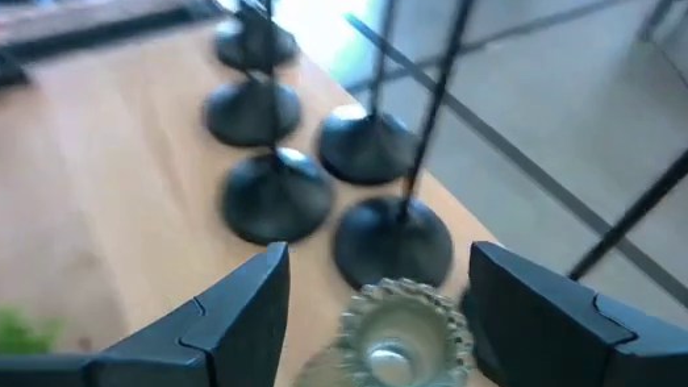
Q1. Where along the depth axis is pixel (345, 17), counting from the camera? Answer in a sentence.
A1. In camera coordinates, pixel (345, 17) has a depth of 229.8 centimetres.

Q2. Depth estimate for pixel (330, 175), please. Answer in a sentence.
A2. The z-distance from the camera to pixel (330, 175) is 27.4 centimetres.

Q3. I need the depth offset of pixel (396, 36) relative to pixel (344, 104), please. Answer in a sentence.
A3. From the viewpoint, pixel (396, 36) is farther than pixel (344, 104) by approximately 197.0 centimetres.

